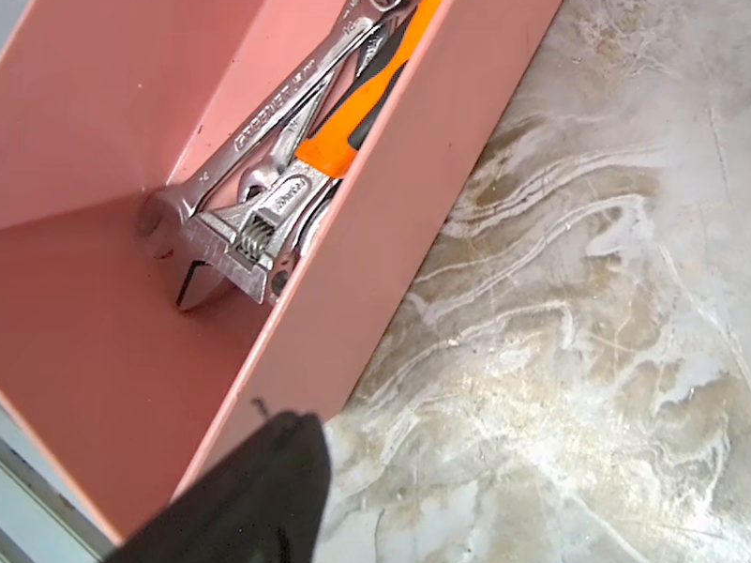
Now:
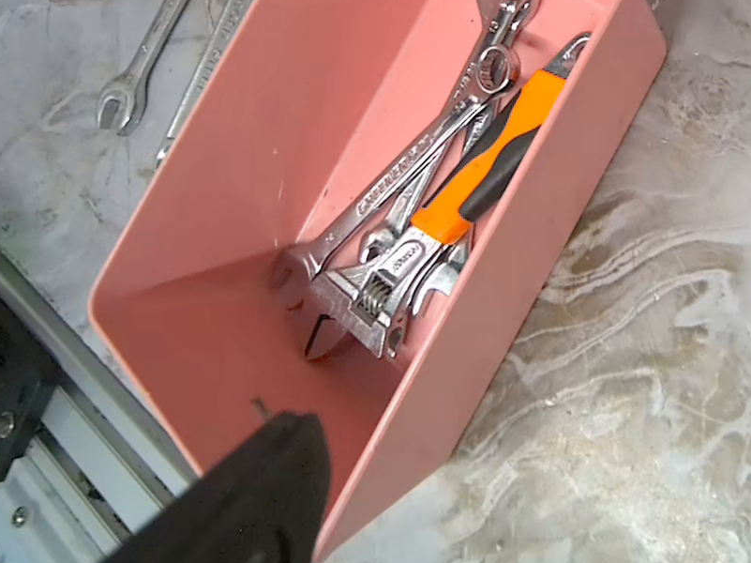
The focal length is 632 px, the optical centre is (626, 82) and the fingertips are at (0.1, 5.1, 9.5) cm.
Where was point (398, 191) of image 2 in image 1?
[281, 123]
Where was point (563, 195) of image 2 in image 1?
[461, 121]
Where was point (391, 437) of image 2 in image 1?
[260, 383]
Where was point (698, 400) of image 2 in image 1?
[610, 330]
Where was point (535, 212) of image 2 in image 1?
[425, 138]
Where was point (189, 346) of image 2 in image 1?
[31, 300]
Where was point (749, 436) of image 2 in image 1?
[663, 364]
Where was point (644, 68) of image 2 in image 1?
out of view
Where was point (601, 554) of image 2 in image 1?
[509, 494]
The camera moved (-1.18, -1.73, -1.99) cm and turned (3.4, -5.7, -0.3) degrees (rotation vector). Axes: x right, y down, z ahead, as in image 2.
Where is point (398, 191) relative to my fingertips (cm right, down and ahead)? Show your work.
Match in image 1: (281, 123)
Lens distortion: small
Corrected for the turn = (281, 123) rotated by (-3.4, 5.7, 0.3) degrees = (357, 156)
Shift in x = 357 - 398 = -41 px
Pixels from centre = 357 - 626 = -269 px
Depth = (focal length * move right - pixels from centre * move ahead) / shift = (632 * (-1.18) - (-269) * (-1.99)) / (-41) = (-745.76 - 535.31) / (-41) = -1281.07 / (-41) = 31.2 cm
Right of the camera: about -11.3 cm
Down from the camera: about 5.0 cm
Offset = (right, down, depth) - fingertips = (-11.3, 5.0, 31.2) - (0.1, 5.1, 9.5) = (-11.4, -0.1, 21.7) cm
Would closing now pinch that exact spot? no
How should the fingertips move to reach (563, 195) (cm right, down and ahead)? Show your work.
Match in image 1: (461, 121)
Lens distortion: small, but non-square pixels can throw off triangulation
Estimated depth: about 25.6 cm
Right of the camera: about -2.6 cm
Down from the camera: about 4.3 cm
Offset = (right, down, depth) - fingertips = (-2.6, 4.3, 25.6) - (0.1, 5.1, 9.5) = (-2.7, -0.8, 16.1) cm
Would closing now pinch that exact spot? no
